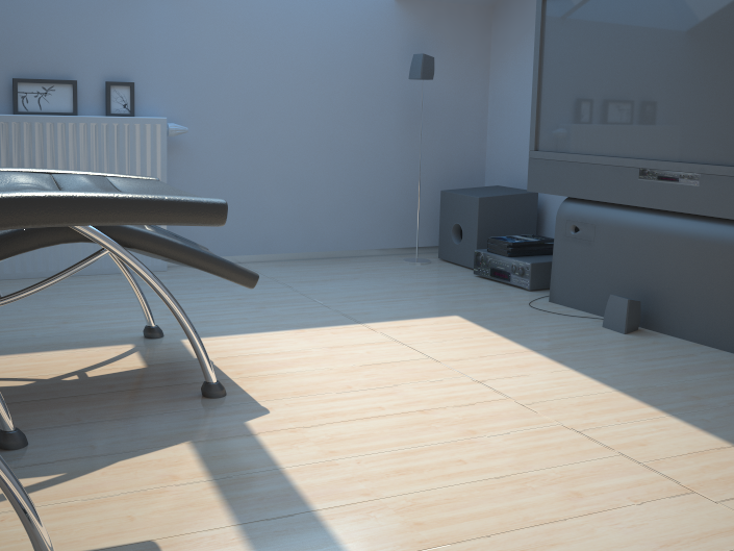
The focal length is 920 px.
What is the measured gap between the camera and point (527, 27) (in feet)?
17.3

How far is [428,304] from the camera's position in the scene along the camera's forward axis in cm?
419

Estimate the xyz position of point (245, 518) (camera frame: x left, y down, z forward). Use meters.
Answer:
(0.26, 0.52, 2.01)

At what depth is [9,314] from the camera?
12.4 ft

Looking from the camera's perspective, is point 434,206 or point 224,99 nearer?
point 224,99

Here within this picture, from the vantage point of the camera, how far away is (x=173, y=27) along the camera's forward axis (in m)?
4.74

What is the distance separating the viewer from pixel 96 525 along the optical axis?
6.40ft

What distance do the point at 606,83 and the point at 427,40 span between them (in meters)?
1.67

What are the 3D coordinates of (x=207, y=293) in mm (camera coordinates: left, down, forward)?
(743, 81, 4303)

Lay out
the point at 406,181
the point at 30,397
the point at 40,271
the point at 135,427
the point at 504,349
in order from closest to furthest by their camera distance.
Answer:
the point at 135,427 → the point at 30,397 → the point at 504,349 → the point at 40,271 → the point at 406,181

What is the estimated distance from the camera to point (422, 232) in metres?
5.62

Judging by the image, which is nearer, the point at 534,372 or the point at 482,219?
the point at 534,372

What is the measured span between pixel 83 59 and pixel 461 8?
225cm

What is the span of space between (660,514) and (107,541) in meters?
1.19

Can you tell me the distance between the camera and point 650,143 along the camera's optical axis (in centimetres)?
381

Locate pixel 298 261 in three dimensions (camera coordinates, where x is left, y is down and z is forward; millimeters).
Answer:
(389, -78, 5219)

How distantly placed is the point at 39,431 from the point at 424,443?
3.37 feet

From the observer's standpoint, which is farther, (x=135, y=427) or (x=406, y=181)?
(x=406, y=181)

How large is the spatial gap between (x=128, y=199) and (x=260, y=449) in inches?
36.6

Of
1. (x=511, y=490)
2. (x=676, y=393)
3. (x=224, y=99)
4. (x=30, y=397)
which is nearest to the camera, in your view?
(x=511, y=490)

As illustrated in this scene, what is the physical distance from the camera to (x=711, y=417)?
2759 millimetres

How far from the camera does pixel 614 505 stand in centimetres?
213

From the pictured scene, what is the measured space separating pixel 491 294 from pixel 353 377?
1580 mm
